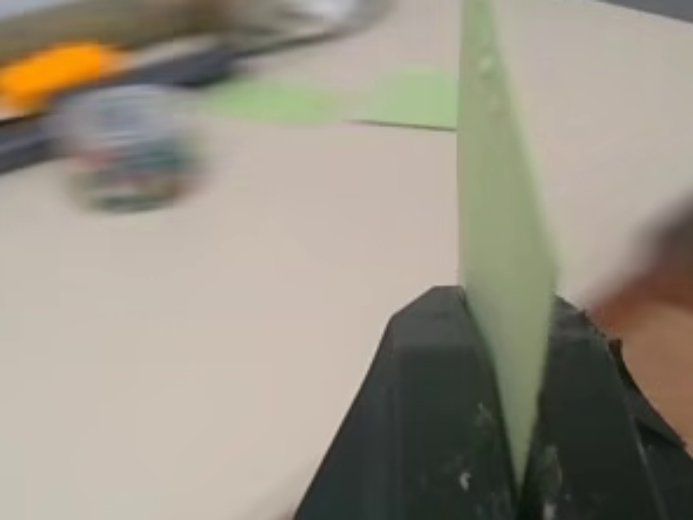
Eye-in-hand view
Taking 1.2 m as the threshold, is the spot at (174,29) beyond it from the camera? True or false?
false
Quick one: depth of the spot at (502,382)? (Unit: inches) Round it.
3 in
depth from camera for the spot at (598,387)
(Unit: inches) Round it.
3 in
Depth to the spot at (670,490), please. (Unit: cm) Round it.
6 cm
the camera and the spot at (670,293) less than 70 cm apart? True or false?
true
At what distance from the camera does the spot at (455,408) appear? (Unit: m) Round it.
0.07 m
